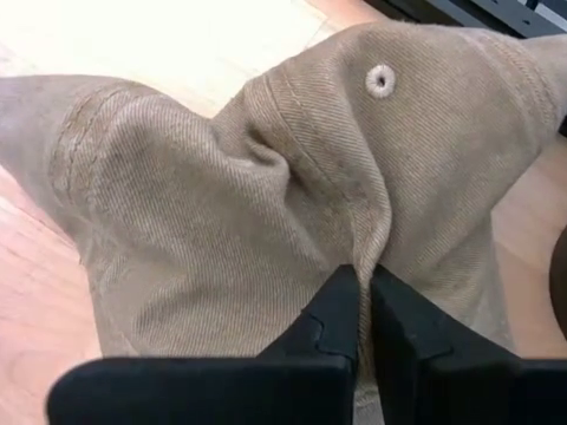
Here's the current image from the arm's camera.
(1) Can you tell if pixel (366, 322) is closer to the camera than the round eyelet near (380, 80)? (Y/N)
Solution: Y
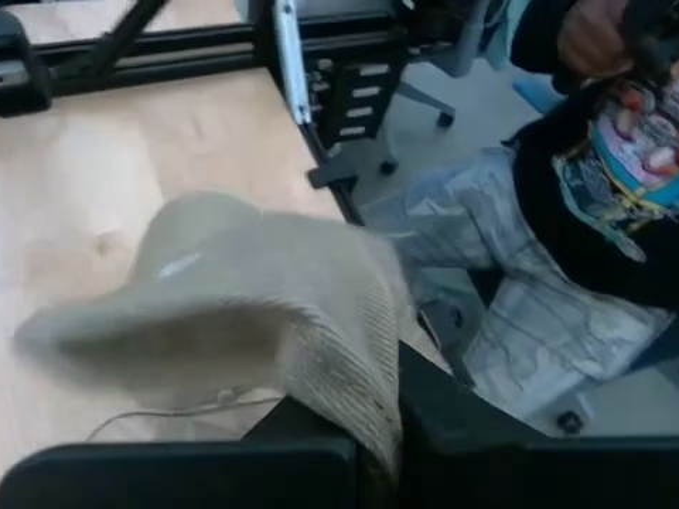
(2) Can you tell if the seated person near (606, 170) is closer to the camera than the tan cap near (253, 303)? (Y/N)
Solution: N
